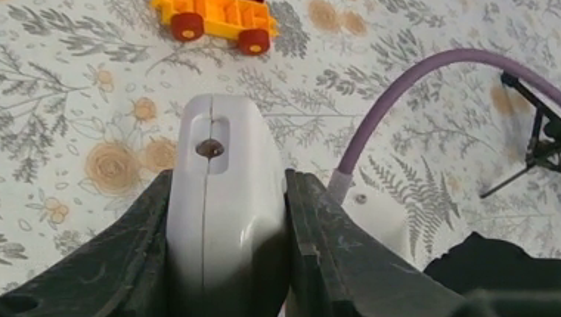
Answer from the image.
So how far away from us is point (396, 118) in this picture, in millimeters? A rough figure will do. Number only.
639

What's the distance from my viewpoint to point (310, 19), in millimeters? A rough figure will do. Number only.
618

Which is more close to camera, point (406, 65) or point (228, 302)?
point (228, 302)

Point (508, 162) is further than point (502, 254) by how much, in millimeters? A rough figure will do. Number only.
433

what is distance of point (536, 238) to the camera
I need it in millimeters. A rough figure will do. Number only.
698

